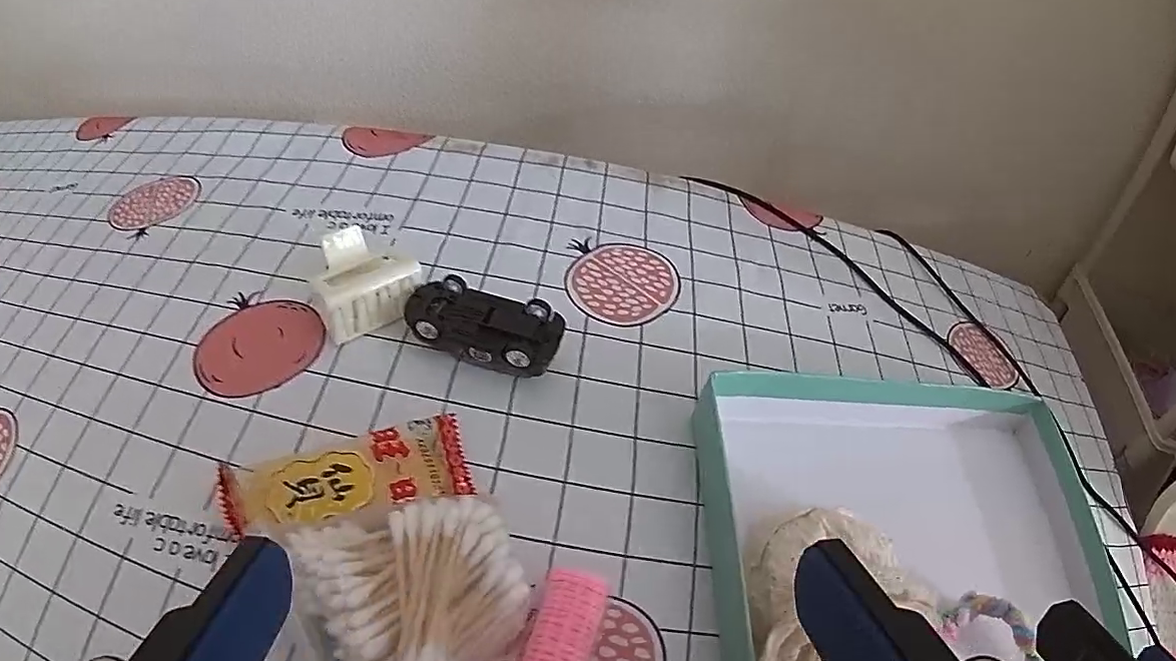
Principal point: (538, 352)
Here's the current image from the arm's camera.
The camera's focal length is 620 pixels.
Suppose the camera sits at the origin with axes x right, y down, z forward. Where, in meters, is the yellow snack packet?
(-0.074, 0.041, 0.220)
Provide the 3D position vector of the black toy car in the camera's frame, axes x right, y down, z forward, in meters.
(-0.023, -0.019, 0.278)
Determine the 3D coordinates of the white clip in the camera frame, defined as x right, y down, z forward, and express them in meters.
(-0.085, -0.038, 0.279)
